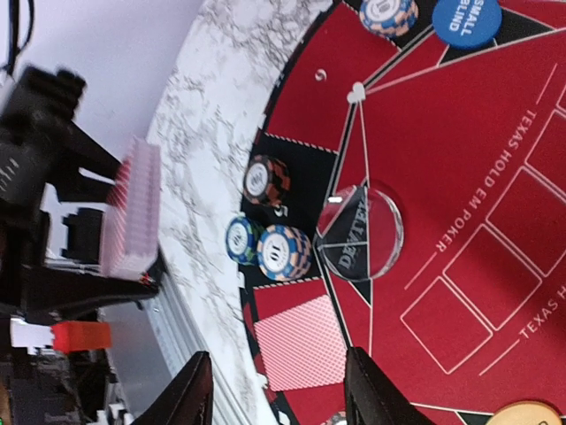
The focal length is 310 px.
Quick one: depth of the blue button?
Estimated at 13.8 centimetres.
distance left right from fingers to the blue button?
Best guess: 11.7 centimetres to the right.
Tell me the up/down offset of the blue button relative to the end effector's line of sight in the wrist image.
Offset is 12.9 centimetres up.
